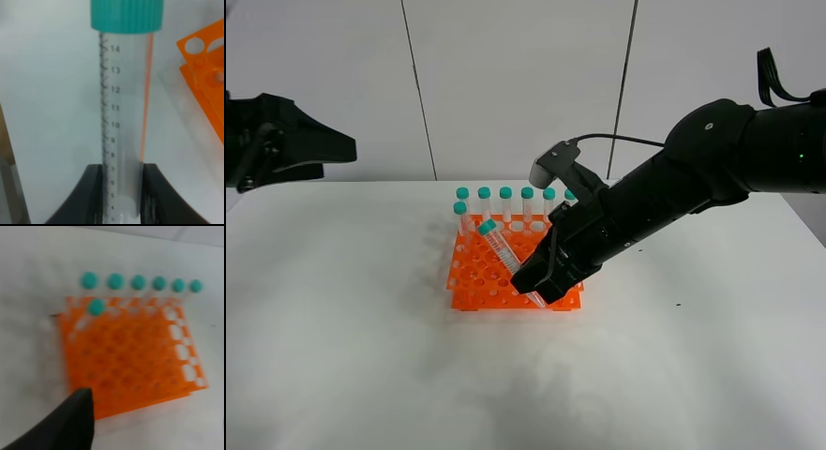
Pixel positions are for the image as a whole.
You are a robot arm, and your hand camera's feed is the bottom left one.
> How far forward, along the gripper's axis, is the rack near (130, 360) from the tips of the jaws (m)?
0.288 m along the approach axis.
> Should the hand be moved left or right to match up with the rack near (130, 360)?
Left for the rack near (130, 360).
